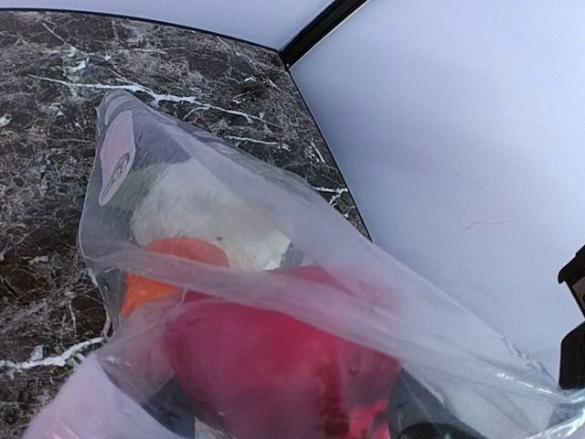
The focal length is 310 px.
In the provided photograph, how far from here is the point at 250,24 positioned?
47.5 centimetres

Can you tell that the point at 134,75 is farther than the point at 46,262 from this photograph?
Yes

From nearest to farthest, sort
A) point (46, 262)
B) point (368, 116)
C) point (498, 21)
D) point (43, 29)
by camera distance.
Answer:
point (46, 262)
point (43, 29)
point (498, 21)
point (368, 116)

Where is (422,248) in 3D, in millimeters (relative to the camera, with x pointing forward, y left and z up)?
(508, -240, -48)

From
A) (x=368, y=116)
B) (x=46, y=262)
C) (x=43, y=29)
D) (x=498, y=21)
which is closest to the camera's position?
(x=46, y=262)

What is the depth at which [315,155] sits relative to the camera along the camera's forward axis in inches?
18.54

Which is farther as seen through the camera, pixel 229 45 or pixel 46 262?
pixel 229 45

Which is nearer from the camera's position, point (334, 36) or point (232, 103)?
point (232, 103)

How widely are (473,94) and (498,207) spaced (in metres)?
0.18

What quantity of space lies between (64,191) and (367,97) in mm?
495

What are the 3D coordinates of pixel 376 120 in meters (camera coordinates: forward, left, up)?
(0.522, -0.163, 0.178)

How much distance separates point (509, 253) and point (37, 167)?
1.972 ft

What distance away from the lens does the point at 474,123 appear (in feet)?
1.36

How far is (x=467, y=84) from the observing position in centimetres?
40.7

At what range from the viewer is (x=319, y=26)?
1.716 ft

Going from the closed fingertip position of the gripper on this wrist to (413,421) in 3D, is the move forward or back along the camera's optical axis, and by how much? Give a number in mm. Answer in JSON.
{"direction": "back", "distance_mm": 25}

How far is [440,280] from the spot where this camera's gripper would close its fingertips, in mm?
484

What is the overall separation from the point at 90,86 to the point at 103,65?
0.125 feet

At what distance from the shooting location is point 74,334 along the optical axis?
0.18m

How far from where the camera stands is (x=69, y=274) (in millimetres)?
194

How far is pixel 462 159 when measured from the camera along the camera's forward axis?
17.17 inches

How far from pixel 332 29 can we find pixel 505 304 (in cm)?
59.0

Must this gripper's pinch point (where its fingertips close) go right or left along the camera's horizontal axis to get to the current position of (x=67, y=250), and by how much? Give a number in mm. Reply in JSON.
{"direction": "left", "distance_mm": 168}

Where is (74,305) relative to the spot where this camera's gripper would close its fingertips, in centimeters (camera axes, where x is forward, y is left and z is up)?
(9.6, 15.6, -0.8)

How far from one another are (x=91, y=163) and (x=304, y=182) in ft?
0.88

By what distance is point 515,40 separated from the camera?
1.114 ft

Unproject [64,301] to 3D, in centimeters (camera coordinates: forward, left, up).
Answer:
(18.4, 16.0, -5.8)
